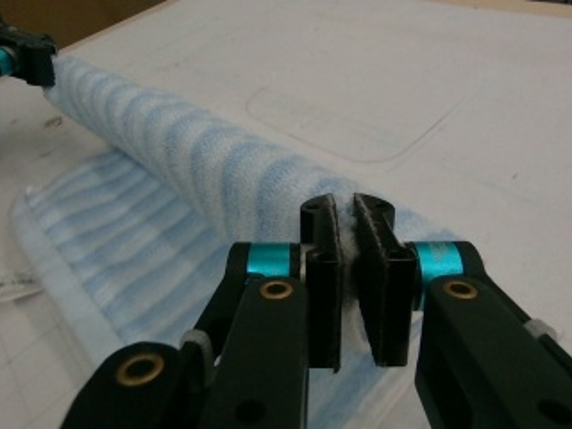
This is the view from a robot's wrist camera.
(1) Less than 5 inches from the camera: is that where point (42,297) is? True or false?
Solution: False
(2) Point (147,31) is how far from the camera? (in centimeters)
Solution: Looks like 48.4 centimeters.
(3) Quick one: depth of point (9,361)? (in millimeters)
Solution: About 188 millimeters from the camera.
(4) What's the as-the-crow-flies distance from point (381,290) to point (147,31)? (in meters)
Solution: 0.510 meters or so.
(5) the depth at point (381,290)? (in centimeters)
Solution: That's 7.7 centimeters.
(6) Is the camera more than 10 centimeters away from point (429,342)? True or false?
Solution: False
